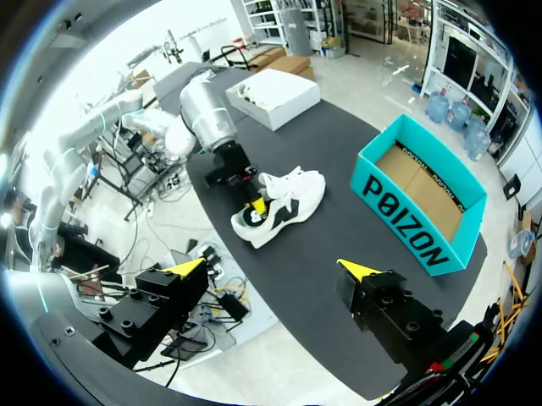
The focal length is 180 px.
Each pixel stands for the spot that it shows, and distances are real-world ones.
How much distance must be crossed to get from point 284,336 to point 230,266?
621 mm

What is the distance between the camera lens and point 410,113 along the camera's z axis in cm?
154.8

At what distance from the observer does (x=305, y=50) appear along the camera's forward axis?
8.545ft

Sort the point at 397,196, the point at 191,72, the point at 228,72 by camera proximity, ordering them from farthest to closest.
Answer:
the point at 191,72 > the point at 228,72 > the point at 397,196

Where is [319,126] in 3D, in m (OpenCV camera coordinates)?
(0.189, -0.292, 0.659)

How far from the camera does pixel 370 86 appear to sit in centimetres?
188.6

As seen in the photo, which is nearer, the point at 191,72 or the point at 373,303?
the point at 373,303

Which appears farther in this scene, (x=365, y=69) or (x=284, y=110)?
(x=365, y=69)

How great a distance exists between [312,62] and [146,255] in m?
3.840

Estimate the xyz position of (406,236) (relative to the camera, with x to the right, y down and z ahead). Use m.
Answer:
(0.362, 0.099, 0.376)

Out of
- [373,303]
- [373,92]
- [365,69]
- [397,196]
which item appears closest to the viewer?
[373,303]

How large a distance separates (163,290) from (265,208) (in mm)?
401

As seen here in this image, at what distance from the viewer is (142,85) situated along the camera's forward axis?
2789 millimetres

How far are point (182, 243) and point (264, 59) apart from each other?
2638mm

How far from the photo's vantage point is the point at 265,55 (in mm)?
2153

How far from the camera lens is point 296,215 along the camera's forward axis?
1.580 ft

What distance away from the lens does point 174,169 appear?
1880 millimetres

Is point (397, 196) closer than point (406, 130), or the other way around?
point (397, 196)

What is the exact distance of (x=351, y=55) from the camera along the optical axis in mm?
2475

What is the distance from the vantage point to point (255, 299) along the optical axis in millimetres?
1027

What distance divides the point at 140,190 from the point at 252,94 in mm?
1857

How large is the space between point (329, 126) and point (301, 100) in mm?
161

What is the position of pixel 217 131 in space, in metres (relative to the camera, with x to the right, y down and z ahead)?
(-0.125, -0.155, 0.376)
